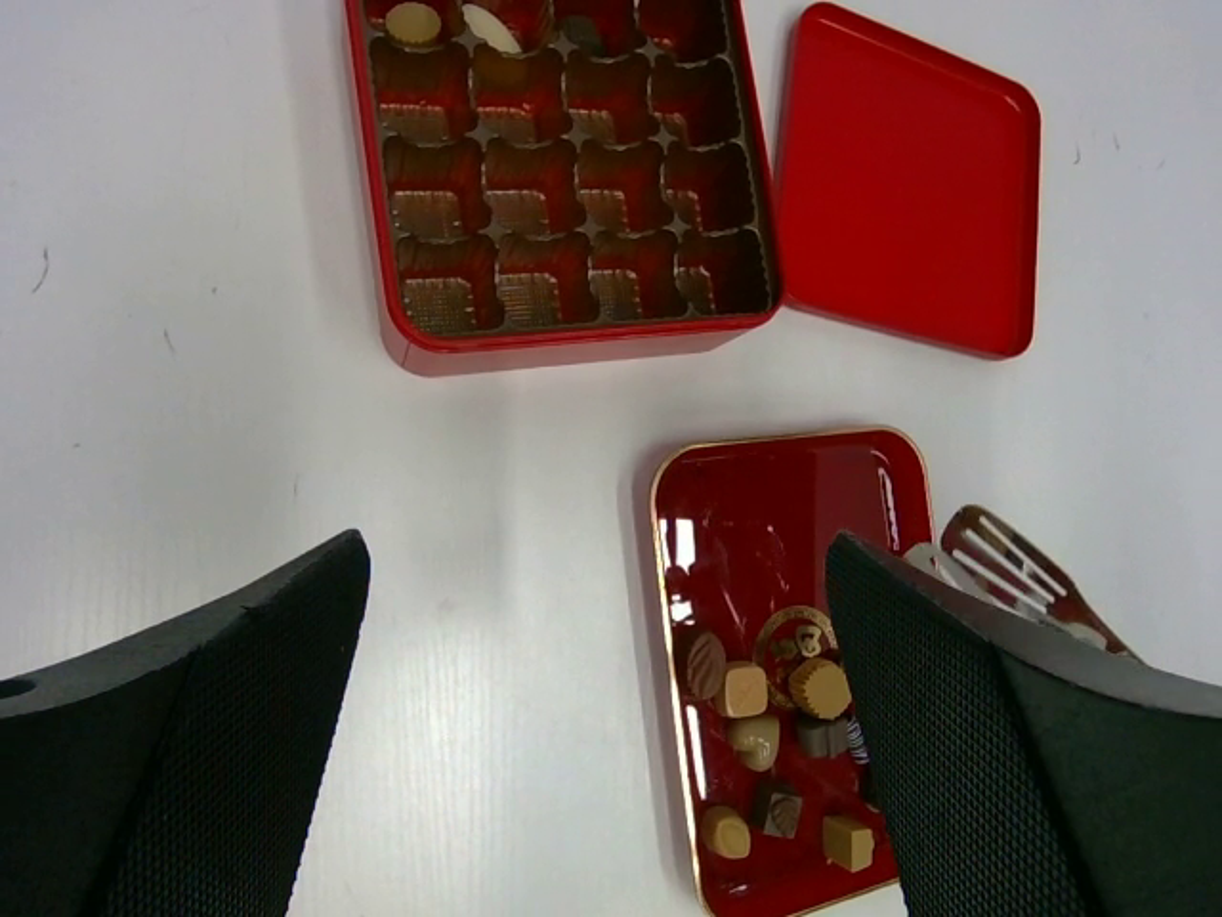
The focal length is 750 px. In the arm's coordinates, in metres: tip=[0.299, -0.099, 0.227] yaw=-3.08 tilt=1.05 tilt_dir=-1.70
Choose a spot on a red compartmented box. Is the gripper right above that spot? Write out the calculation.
Red compartmented box: pixel (554, 182)
Where the gripper would land: (455, 563)
Gap right in the image ≈ 0.038 m
Gap up in the image ≈ 0.181 m
Image right, in the arm's axes = (cos(yaw), sin(yaw)) = (cos(-3.08), sin(-3.08)) = (-0.998, -0.062)
Image up, in the arm's axes = (-sin(yaw), cos(yaw)) = (0.062, -0.998)
Move = gap right * image right + gap up * image up = 0.038 * (-0.998, -0.062) + 0.181 * (0.062, -0.998) = (-0.027, -0.183) m
Target = tip + move = (0.299, -0.099) + (-0.027, -0.183) = (0.272, -0.282) m
Length of the move = sqrt((-0.027)^2 + (-0.183)^2) = 0.185 m
Lined up (within 0.02 m)? 0.185 >= 0.02, so no
